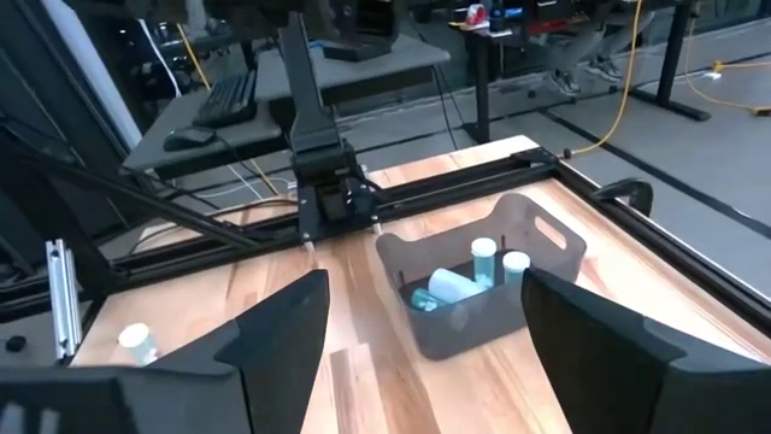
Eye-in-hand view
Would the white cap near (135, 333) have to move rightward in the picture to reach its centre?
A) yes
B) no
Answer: A
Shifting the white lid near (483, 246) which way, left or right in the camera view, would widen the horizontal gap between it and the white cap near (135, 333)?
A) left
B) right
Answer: B
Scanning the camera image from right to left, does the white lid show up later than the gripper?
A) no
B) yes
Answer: A
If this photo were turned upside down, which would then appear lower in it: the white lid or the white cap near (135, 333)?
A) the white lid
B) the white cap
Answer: A
